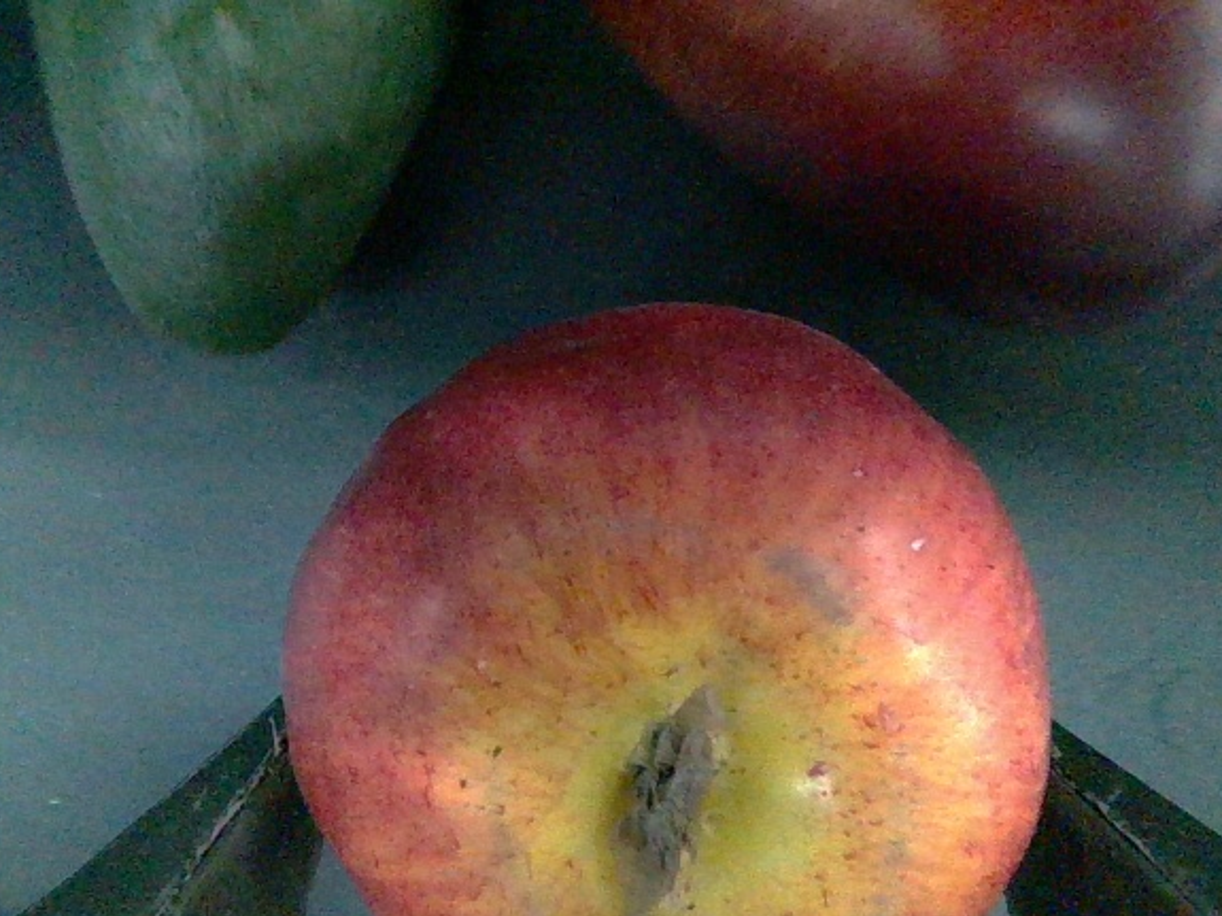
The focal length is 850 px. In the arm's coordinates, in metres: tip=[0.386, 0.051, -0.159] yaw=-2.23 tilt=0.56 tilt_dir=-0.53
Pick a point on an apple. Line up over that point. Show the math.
Apple: pixel (668, 681)
Spot straight below the gripper: (647, 710)
Gap right in the image ≈ 0.001 m
Gap up in the image ≈ 0.010 m
Image right, in the arm's axes = (cos(yaw), sin(yaw)) = (cos(-2.23), sin(-2.23)) = (-0.612, -0.790)
Image up, in the arm's axes = (-sin(yaw), cos(yaw)) = (0.790, -0.612)
Move = gap right × image right + gap up × image up = 0.001 × (-0.612, -0.790) + 0.010 × (0.790, -0.612) = (0.007, -0.007) m
Target = tip + move = (0.386, 0.051) + (0.007, -0.007) = (0.393, 0.044) m
Length of the move = √(0.007² + (-0.007)²) = 0.010 m
Lined up before the move (within 0.02 m)? 0.010 < 0.02, so yes
